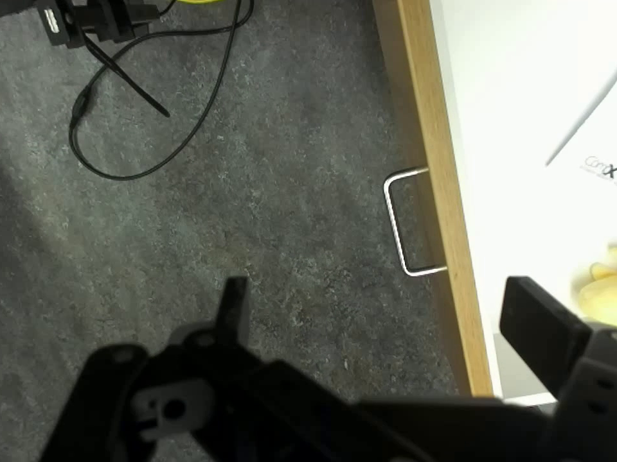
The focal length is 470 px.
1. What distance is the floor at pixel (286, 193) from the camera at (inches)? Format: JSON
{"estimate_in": 51.0}
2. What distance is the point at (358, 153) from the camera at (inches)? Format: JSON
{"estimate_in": 48.5}
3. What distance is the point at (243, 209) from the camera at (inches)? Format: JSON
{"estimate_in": 52.3}
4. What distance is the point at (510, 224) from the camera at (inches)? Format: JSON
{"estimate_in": 18.1}
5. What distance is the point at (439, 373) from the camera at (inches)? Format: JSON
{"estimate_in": 60.6}
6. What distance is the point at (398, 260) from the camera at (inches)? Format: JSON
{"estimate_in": 53.6}
